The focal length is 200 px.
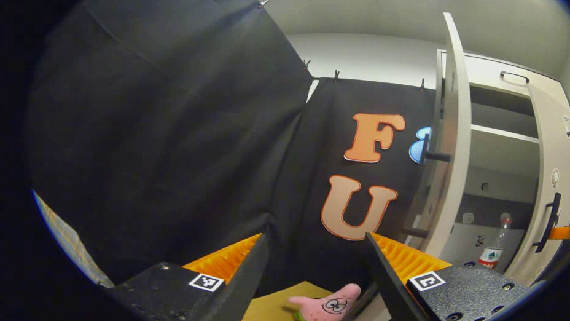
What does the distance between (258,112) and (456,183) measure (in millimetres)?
794

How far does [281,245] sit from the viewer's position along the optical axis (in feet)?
2.805

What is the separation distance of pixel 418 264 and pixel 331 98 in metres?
1.152

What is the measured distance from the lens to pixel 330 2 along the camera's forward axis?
4.256 ft

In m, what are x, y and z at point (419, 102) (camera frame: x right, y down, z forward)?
(0.704, -0.338, 0.819)

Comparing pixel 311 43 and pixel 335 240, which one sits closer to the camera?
pixel 335 240

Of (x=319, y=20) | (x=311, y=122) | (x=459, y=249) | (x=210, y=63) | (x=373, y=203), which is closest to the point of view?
(x=459, y=249)

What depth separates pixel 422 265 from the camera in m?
0.078

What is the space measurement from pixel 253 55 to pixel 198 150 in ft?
1.687

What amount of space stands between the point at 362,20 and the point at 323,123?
146.3 cm

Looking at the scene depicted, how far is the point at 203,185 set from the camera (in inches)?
25.55

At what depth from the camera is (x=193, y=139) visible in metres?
0.604

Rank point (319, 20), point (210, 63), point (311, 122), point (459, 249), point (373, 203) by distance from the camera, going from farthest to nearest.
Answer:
point (319, 20) → point (311, 122) → point (373, 203) → point (210, 63) → point (459, 249)

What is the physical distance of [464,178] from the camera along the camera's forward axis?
119 mm

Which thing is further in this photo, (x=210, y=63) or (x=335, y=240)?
(x=335, y=240)

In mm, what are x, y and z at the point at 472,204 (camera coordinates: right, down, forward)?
(591, 194, 408)

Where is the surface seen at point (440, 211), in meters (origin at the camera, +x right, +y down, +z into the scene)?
(0.139, 0.059, 0.135)

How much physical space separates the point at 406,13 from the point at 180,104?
76.39 inches

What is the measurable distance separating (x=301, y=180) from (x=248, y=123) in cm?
39.5

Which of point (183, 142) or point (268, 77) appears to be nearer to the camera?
point (183, 142)

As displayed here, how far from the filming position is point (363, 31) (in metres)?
1.491

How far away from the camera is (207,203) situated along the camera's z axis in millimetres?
666

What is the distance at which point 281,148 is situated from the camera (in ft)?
3.109
